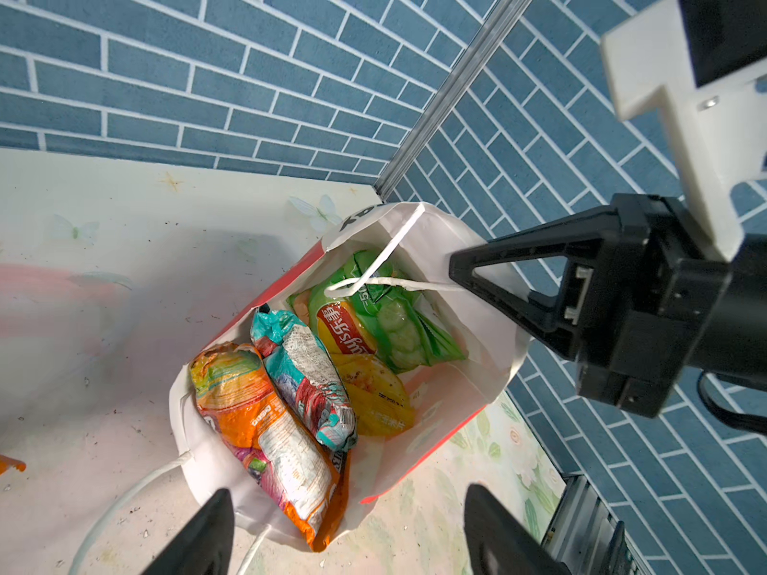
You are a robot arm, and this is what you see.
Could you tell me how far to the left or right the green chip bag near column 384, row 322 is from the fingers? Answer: right 0.038 m
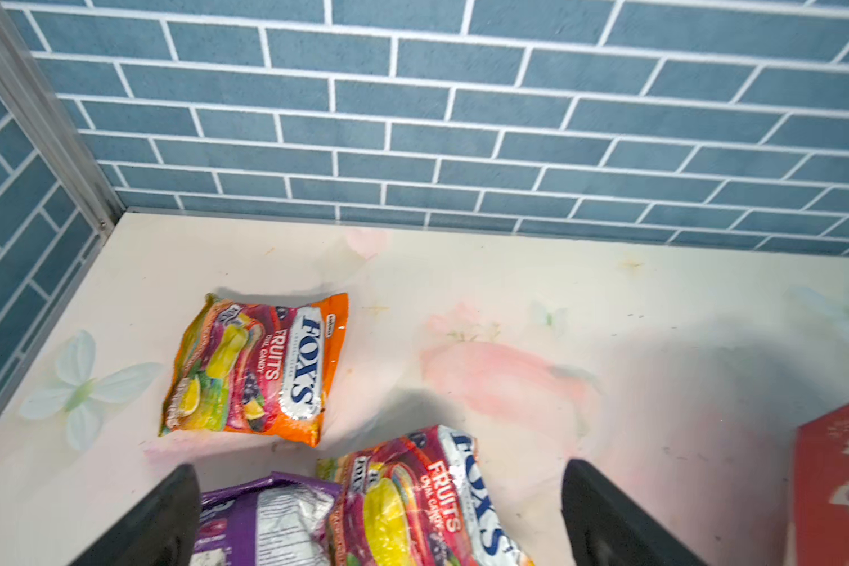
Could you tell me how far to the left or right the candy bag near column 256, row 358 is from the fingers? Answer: left 0.105 m
